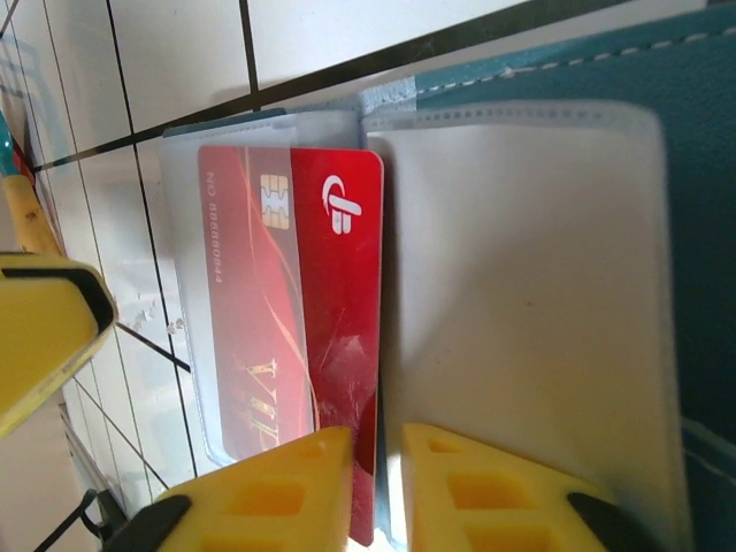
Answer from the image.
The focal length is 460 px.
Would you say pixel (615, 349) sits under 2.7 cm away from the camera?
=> No.
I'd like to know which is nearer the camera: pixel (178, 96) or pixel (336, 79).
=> Pixel (336, 79).
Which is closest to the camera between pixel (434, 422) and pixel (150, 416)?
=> Pixel (434, 422).
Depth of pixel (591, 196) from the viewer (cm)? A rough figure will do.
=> Approx. 6 cm.
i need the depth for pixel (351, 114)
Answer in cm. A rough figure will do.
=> Approx. 9 cm.
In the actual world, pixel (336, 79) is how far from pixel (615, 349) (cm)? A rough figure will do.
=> Approx. 7 cm.
